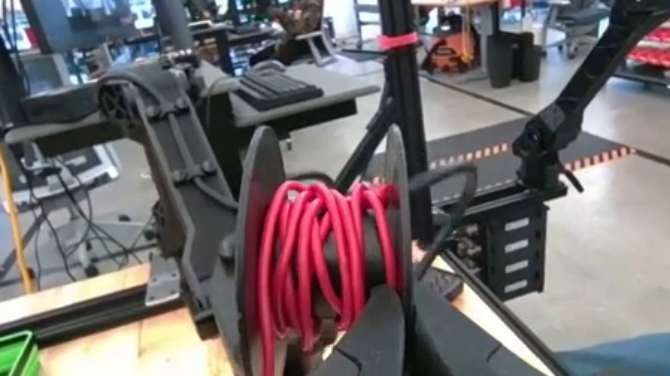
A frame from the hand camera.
sensor-to-small dark spool at pixel (321, 273) distance:
0.11 meters
camera-to-point (509, 0) distance:
4.73 meters
point (600, 112) or point (3, 97) farther away:
point (600, 112)
distance from camera to point (312, 164):
3.51 meters
nearer item, point (537, 197) vs point (355, 229):
point (355, 229)
